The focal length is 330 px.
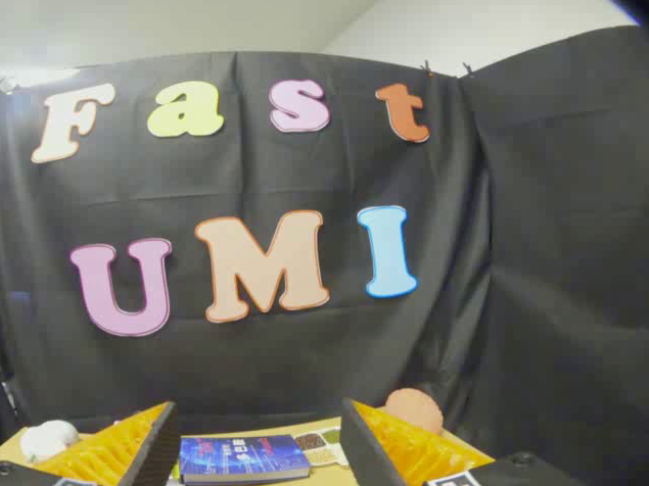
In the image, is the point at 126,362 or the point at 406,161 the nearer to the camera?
the point at 126,362

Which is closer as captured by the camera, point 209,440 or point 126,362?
point 209,440

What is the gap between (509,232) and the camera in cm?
100.4

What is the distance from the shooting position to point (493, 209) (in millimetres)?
1070

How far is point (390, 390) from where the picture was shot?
93.9 cm

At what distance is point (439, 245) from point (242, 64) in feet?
3.147

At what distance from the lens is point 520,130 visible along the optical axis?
3.060 feet

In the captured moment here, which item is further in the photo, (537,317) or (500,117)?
(500,117)

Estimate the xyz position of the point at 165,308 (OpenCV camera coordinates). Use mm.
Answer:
(-437, 204, 832)

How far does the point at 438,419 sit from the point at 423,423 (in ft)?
0.132

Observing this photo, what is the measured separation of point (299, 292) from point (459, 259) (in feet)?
1.818

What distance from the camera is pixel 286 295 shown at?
3.039 feet

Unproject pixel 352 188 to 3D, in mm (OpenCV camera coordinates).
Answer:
(89, -195, 1030)

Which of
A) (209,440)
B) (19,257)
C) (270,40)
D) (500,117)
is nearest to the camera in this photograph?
(209,440)

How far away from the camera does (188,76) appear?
93.6 cm

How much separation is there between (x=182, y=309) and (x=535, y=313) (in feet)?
3.446

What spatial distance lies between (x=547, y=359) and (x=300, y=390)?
767 millimetres

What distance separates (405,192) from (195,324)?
2.614 feet

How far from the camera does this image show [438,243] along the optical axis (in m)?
1.053

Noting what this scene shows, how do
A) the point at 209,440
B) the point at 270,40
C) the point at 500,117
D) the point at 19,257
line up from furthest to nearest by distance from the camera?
the point at 270,40, the point at 500,117, the point at 19,257, the point at 209,440

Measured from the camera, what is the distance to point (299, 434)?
2.204 ft

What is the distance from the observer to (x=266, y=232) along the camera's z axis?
0.935 m

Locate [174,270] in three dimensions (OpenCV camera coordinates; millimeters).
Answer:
(-410, 80, 852)
